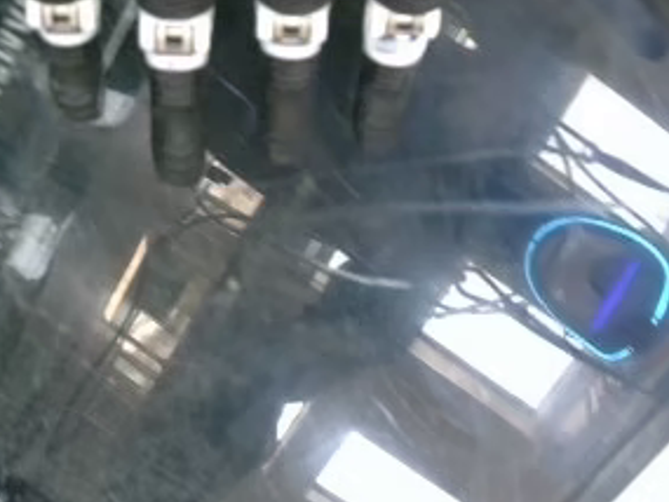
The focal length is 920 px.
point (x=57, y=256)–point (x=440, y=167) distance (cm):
10.9
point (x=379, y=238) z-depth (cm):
24.0
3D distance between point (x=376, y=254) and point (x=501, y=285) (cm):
3.4
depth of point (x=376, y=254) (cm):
24.2
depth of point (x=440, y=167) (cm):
23.1
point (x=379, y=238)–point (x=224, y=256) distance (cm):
4.2
